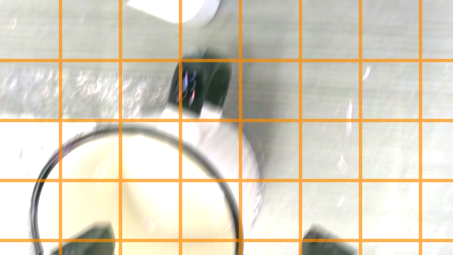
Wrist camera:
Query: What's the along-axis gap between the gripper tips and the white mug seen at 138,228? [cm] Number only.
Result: 5.8
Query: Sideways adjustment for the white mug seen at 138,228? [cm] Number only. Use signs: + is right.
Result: -3.9
